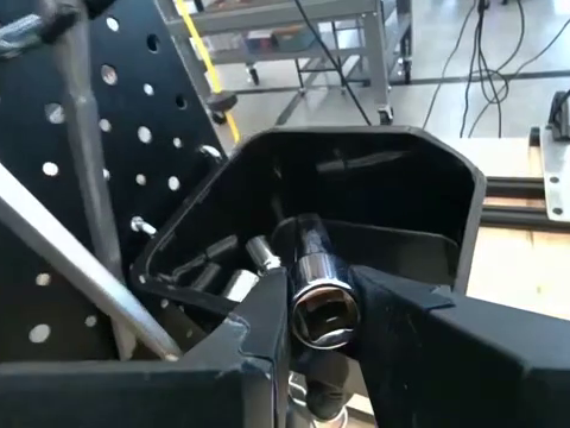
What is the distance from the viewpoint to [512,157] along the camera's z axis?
1.711 feet

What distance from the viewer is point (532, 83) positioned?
79.59 inches

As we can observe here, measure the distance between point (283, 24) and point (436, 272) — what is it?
2.098 meters

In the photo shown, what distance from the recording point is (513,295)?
39.0 centimetres

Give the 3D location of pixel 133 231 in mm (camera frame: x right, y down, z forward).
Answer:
(-63, 7, 162)

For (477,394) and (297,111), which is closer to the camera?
(477,394)

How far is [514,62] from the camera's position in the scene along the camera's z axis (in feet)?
7.294

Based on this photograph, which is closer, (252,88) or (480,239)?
(480,239)

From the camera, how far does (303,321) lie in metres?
0.087

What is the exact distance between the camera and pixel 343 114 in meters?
2.319

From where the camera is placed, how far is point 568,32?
7.581ft

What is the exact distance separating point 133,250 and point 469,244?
0.435ft

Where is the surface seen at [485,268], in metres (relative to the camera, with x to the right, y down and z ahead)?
(0.223, 0.060, 0.422)

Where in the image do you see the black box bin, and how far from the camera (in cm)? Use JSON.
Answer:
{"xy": [430, 189], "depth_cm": 17.0}

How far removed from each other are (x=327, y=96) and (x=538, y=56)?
49.29 inches

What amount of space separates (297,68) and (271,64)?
561mm

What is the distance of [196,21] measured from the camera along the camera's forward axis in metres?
2.209

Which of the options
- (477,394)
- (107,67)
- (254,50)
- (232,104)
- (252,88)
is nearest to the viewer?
(477,394)
